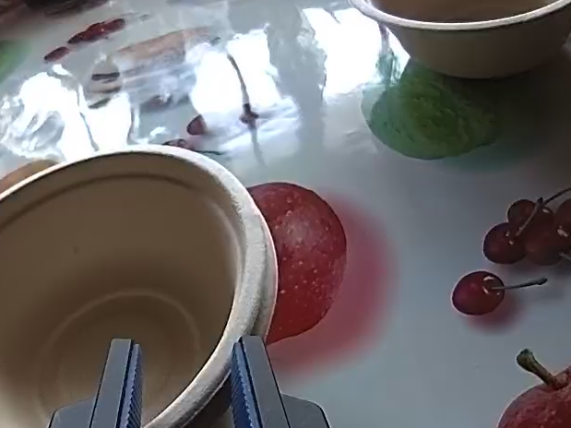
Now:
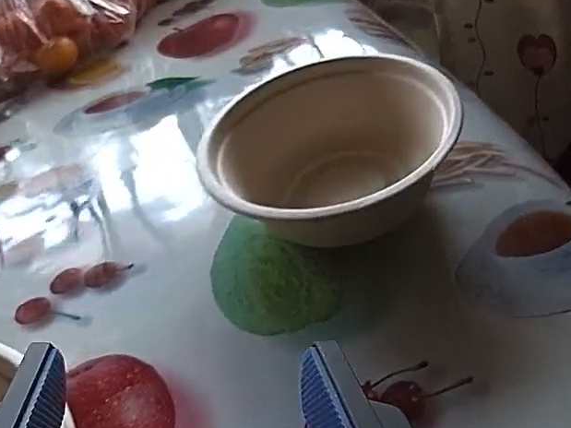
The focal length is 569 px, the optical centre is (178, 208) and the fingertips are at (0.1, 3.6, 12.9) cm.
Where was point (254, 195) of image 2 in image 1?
[410, 15]
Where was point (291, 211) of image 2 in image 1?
[453, 24]
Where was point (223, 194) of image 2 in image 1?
[379, 14]
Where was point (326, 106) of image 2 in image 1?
out of view
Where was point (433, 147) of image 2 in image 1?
out of view
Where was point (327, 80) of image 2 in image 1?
out of view
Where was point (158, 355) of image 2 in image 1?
[317, 181]
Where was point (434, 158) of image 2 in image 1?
out of view
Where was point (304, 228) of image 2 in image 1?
[465, 44]
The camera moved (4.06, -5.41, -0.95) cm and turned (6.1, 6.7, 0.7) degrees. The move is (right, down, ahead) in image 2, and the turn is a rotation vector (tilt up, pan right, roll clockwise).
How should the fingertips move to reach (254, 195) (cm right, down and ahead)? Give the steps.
Same point in image 1: (410, 15)
Lens distortion: too large to triangulate
Depth by eye ≈ 29.1 cm
Right of the camera = (x - centre x) * depth / focal length = (254 - 178) * 29.1 / 569 = 3.9 cm
Down from the camera = (y - centre y) * depth / focal length = (195 - 208) * 29.1 / 569 = -0.7 cm
From the fingertips = (right, down, depth) - fingertips = (3.9, -0.7, 29.1) - (0.1, 3.6, 12.9) = (3.8, -4.3, 16.2) cm
Between the fingers? no
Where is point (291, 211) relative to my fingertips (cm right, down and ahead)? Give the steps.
Same point in image 1: (453, 24)
Lens distortion: too large to triangulate
Depth by eye ≈ 22.6 cm
Right of the camera = (x - centre x) * depth / focal length = (291 - 178) * 22.6 / 569 = 4.5 cm
Down from the camera = (y - centre y) * depth / focal length = (211 - 208) * 22.6 / 569 = 0.1 cm
From the fingertips = (right, down, depth) - fingertips = (4.5, 0.1, 22.6) - (0.1, 3.6, 12.9) = (4.4, -3.5, 9.7) cm
Between the fingers? no
